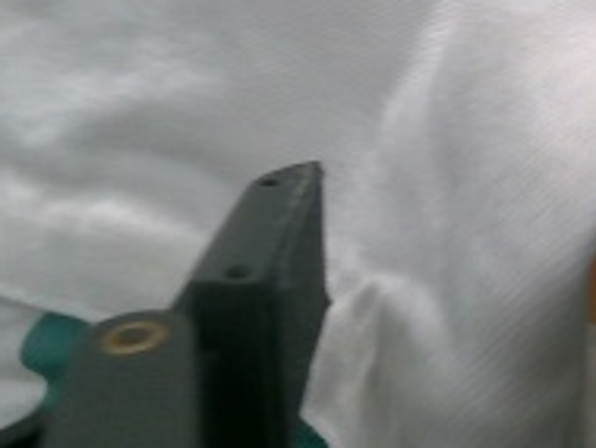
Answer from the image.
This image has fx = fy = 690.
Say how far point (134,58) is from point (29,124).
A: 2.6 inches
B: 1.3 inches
B
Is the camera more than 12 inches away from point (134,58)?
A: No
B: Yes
A
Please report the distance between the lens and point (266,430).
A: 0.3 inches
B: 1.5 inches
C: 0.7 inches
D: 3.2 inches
D
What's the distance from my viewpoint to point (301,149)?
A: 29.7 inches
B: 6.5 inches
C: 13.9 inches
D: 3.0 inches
B
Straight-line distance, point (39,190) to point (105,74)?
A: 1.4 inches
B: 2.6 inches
A
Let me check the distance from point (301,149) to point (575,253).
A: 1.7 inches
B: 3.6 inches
B
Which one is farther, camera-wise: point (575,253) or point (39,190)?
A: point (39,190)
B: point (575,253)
A
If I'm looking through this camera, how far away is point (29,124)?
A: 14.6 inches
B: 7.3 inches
B
